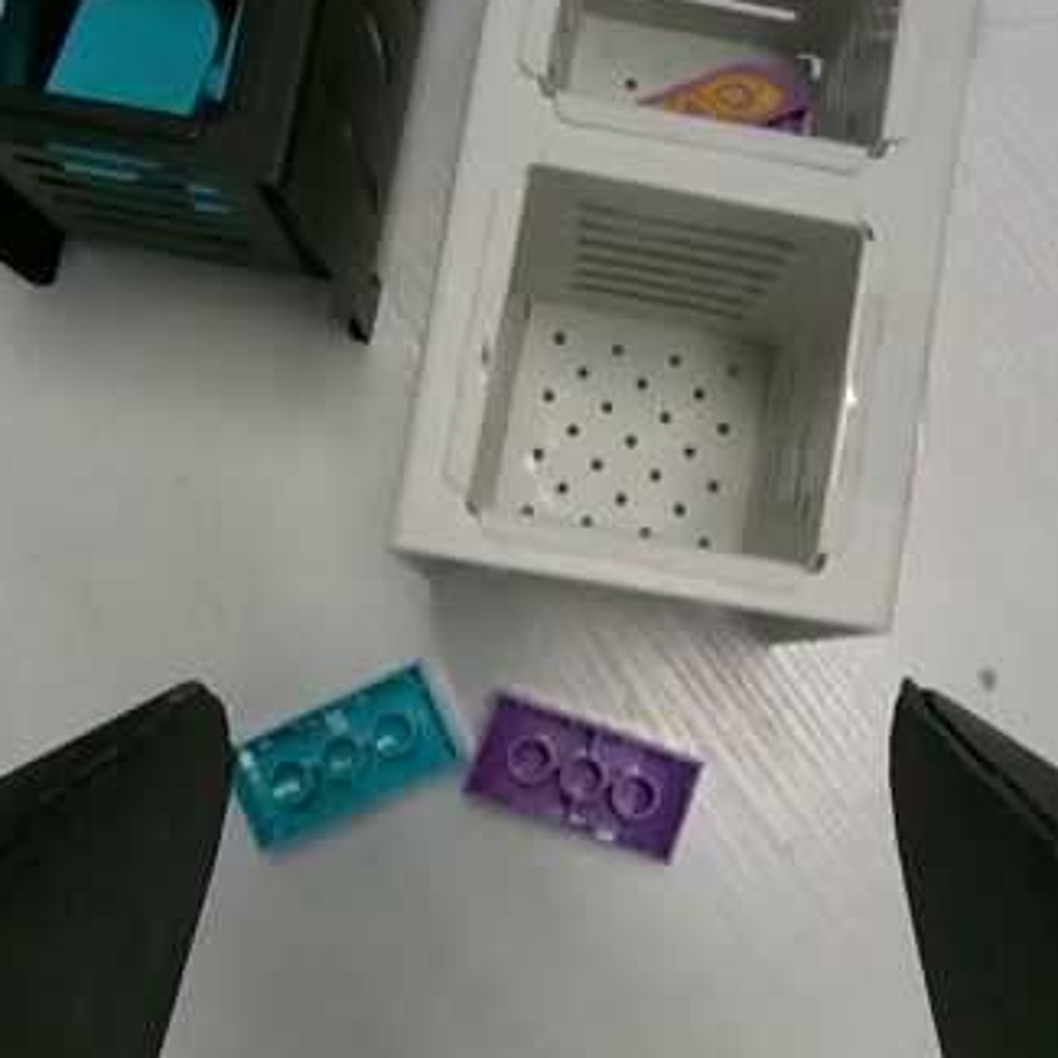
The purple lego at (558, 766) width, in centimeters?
3.0 cm
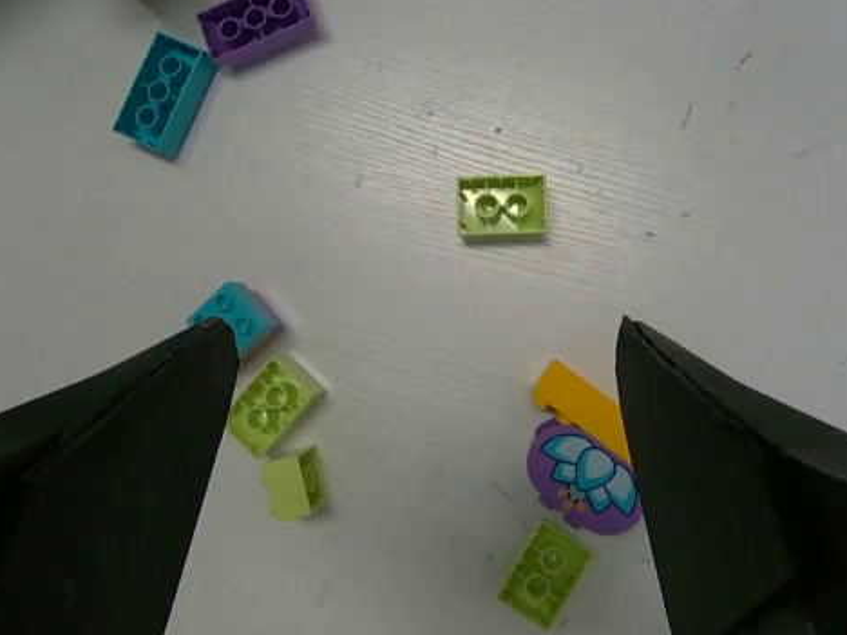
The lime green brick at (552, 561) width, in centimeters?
3.0 cm
